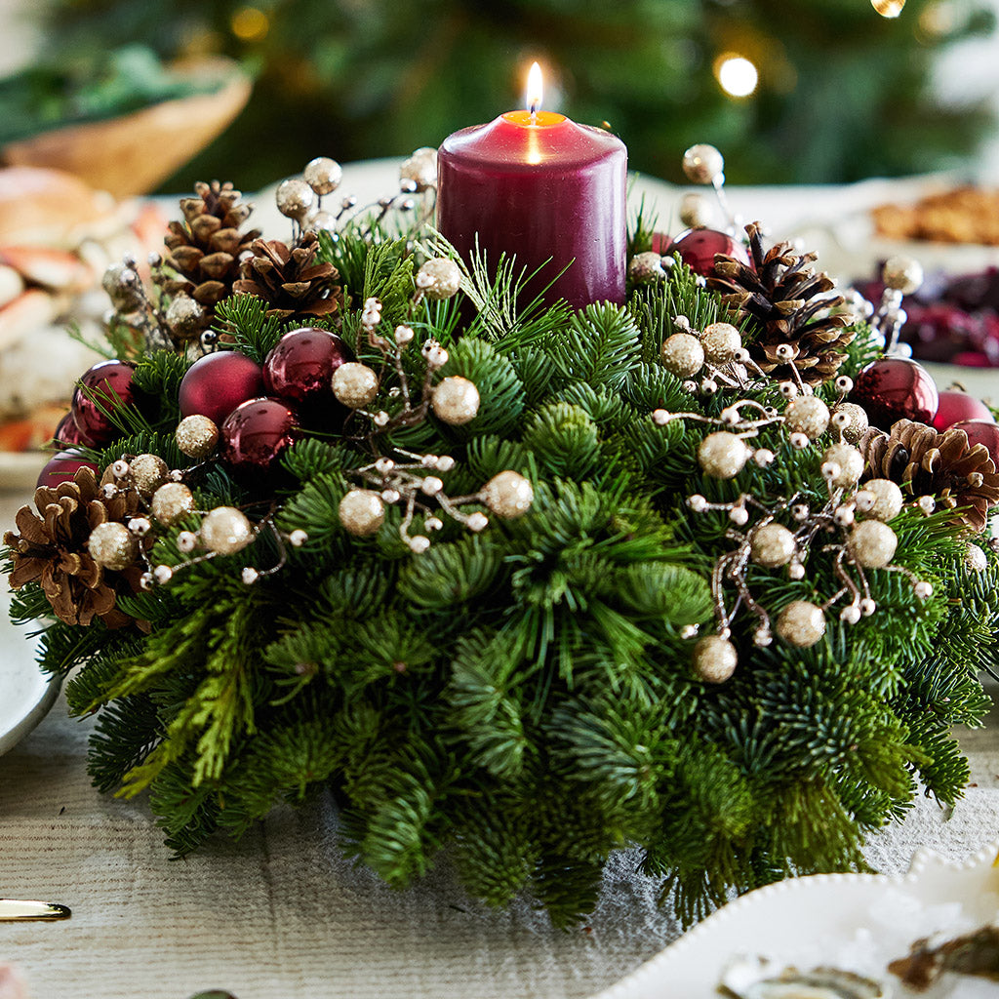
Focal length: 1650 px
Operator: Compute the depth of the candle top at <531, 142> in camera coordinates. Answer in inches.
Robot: 25.2 in
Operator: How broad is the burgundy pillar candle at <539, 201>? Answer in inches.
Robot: 2.6 in
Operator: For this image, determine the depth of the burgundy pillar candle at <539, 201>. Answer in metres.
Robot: 0.630 m
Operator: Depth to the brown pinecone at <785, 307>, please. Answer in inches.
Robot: 24.9 in
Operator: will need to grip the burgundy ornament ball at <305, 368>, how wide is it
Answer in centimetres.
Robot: 2.9 cm
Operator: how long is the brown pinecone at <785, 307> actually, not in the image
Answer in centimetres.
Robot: 6.3 cm
